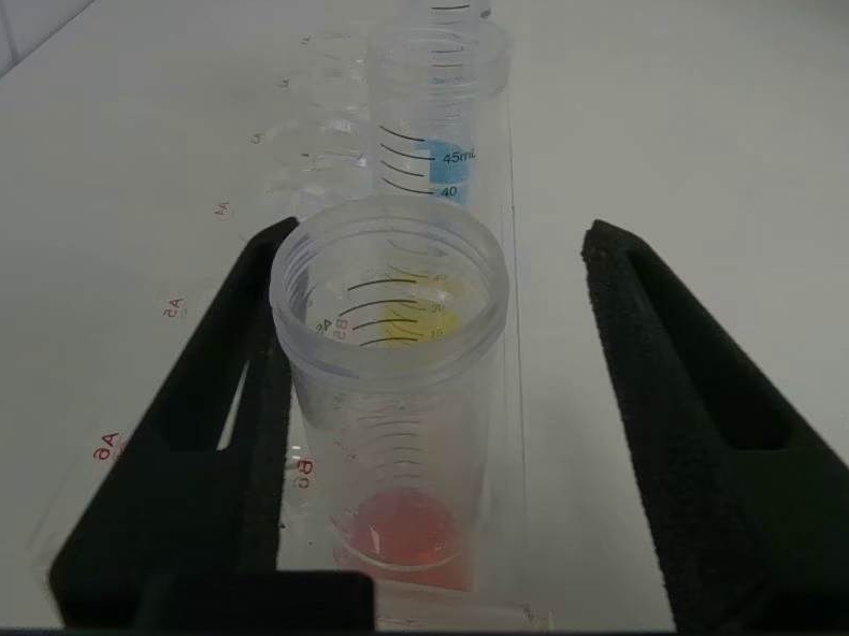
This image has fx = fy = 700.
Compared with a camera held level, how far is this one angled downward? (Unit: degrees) ~45°
